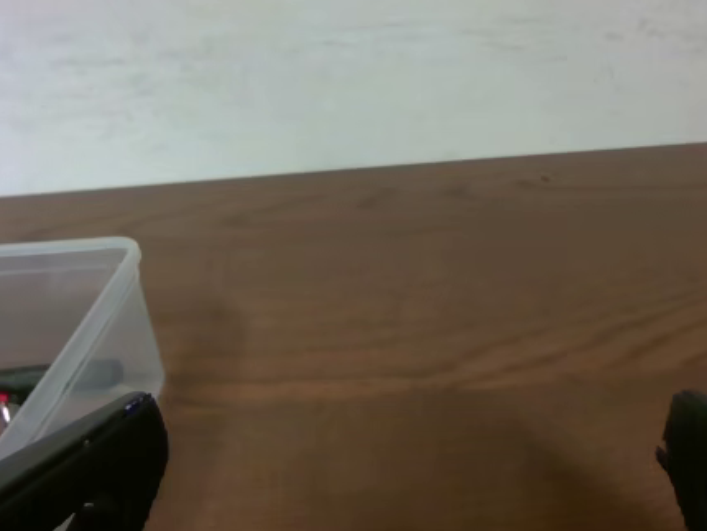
How far is the box at pixel (27, 303) displaced sideways from the gripper fingers? Give it in centimetres. Positive means right.
Answer:
-23.0
In the direction the gripper is pointing, how far off is the box at pixel (27, 303)? Give it in centimetres.
Answer:
20.2
